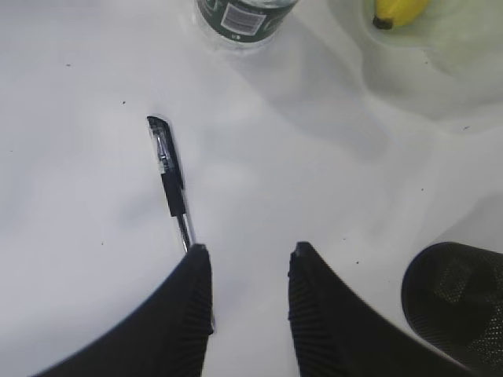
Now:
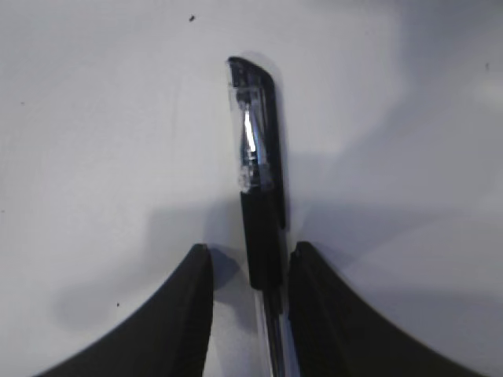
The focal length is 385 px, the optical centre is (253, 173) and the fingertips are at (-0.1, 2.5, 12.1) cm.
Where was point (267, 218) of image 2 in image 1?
[175, 182]
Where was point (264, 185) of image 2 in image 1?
[171, 168]
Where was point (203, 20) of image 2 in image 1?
[128, 102]
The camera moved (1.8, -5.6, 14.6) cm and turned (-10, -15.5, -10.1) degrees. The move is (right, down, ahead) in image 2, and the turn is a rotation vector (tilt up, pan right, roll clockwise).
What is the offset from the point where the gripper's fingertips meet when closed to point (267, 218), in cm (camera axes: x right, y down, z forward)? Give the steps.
Match in image 1: (175, 182)
Lens distortion: small
Corrected for the turn = (175, 182) rotated by (10, 15.5, 10.1) degrees = (285, 110)
Shift in y = 110 - 218 = -108 px
Pixels from centre = 110 - 173 = -63 px
Depth = (focal length · move down - pixels from centre · move ahead) / shift = (385 · (-5.6) - (-63) · 14.6) / (-108) = (-2156 - (-919.8)) / (-108) = -1236.2 / (-108) = 11.4 cm
Right of the camera = (x - centre x) · depth / focal length = (267 - 253) · 11.4 / 385 = 0.4 cm
Down from the camera = (y - centre y) · depth / focal length = (218 - 173) · 11.4 / 385 = 1.3 cm
Offset = (right, down, depth) - fingertips = (0.4, 1.3, 11.4) - (-0.1, 2.5, 12.1) = (0.5, -1.2, -0.7) cm
If I closed now, would that point be between the fingertips? maybe
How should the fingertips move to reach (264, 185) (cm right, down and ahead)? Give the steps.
Match in image 1: (171, 168)
Lens distortion: small
Corrected for the turn = (171, 168) rotated by (10, 15.5, 10.1) degrees = (284, 95)
Shift in y = 95 - 185 = -90 px
Pixels from centre = 95 - 173 = -78 px
Depth = (focal length · move down - pixels from centre · move ahead) / shift = (385 · (-5.6) - (-78) · 14.6) / (-90) = (-2156 - (-1138.8)) / (-90) = -1017.2 / (-90) = 11.3 cm
Right of the camera = (x - centre x) · depth / focal length = (264 - 253) · 11.3 / 385 = 0.3 cm
Down from the camera = (y - centre y) · depth / focal length = (185 - 173) · 11.3 / 385 = 0.4 cm
Offset = (right, down, depth) - fingertips = (0.3, 0.4, 11.3) - (-0.1, 2.5, 12.1) = (0.4, -2.1, -0.8) cm
If I closed now, would that point be between the fingertips? no
